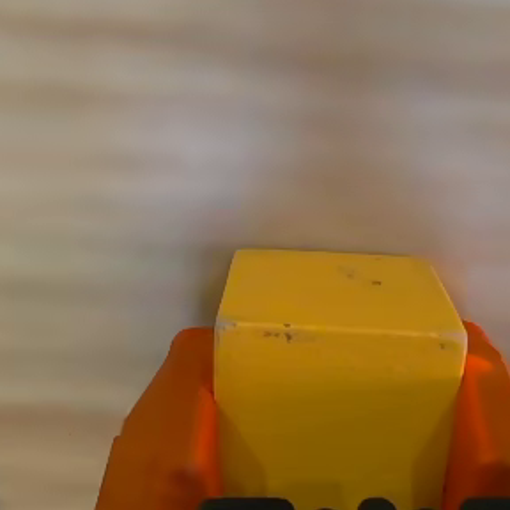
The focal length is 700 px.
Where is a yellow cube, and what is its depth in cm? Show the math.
Location: (339, 346)
Edge pixels: (215, 380), (456, 392)
Span in pixels = sqrt((456 - 215)^2 + (392 - 380)^2) = 241 px
True span ≈ 4.1 cm
Depth = focal length * true span / span in pixels = 700 * 4.1 / 241 = 11.9 cm
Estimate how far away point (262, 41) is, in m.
0.130
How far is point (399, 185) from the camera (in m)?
0.140
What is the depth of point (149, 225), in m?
0.145
